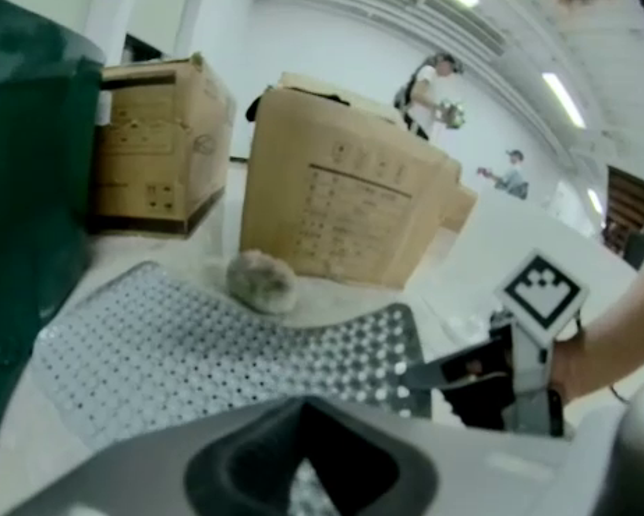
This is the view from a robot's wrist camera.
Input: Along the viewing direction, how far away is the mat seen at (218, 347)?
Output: Approx. 32.5 centimetres
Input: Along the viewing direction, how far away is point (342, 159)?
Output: Approx. 47.3 centimetres
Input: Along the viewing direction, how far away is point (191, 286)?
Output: Approx. 44.0 centimetres
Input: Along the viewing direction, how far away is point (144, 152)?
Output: Approx. 46.0 centimetres
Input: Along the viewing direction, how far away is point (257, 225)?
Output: Approx. 51.4 centimetres
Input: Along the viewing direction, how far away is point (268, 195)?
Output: Approx. 48.4 centimetres
